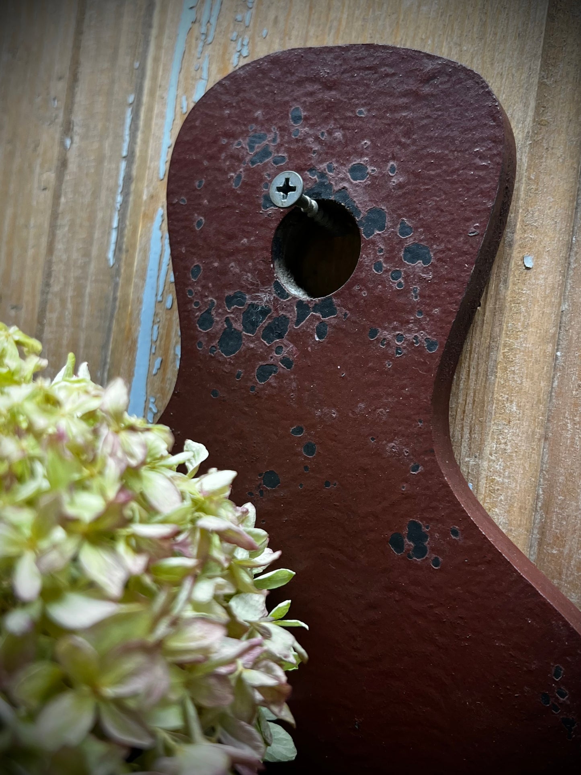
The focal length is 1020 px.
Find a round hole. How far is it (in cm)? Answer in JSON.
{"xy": [316, 251], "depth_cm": 27.0}
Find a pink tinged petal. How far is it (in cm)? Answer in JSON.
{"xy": [80, 611], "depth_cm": 16.9}
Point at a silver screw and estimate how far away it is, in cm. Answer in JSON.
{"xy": [295, 196], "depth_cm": 24.2}
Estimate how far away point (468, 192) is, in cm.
23.3
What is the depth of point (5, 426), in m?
0.19
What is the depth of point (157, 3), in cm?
30.4
